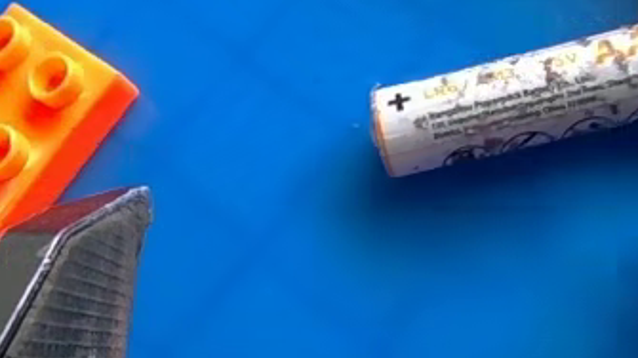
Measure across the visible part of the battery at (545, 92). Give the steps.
Real size ≈ 1.3 cm
Endpoints: (536, 51), (557, 140)
Size in pixels = √((557 - 536)² + (140 - 51)²) = 91 px
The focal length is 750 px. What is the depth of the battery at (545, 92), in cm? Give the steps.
Depth = focal length · real size / size in pixels = 750 · 1.3 / 91 = 10.7 cm
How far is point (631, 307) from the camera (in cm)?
10.2
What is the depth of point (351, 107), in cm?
12.4
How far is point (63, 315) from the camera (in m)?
0.07
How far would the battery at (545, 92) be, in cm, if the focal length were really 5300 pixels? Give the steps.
Depth = focal length · real size / size in pixels = 5300 · 1.3 / 91 = 75.7 cm
